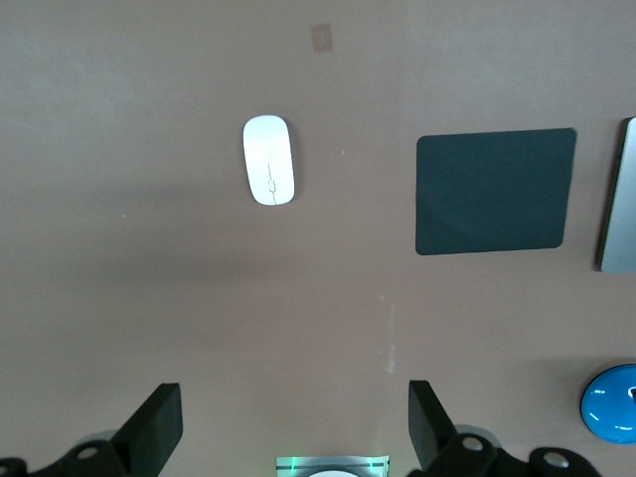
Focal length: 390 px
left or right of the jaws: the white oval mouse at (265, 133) For the white oval mouse at (265, 133), it's left.
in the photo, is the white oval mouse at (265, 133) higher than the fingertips Yes.
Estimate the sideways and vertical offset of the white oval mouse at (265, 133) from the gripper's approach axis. Shift 2.4 inches left and 6.7 inches up.
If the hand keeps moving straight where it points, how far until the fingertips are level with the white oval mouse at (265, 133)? Roughly 13.2 inches ahead of the tips.
